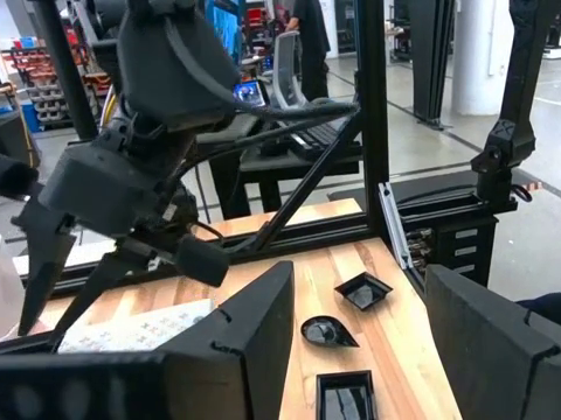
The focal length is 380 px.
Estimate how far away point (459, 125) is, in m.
4.050
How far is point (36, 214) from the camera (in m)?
0.236
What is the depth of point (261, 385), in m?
0.071
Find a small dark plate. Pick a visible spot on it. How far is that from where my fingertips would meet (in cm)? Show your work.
Where the fingertips would meet: pixel (364, 279), depth: about 11.0 cm
Small dark plate: pixel (345, 396), depth: about 41.4 cm
Forward = object depth - fingertip depth = 41.4 - 11.0 = 30.4 cm
Right of the fingertips: about 0.7 cm
Down from the fingertips: about 18.1 cm
Straight-line distance = sqrt(forward^2 + right^2 + down^2) = sqrt(30.4^2 + 0.7^2 + 18.1^2) = 35.4 cm
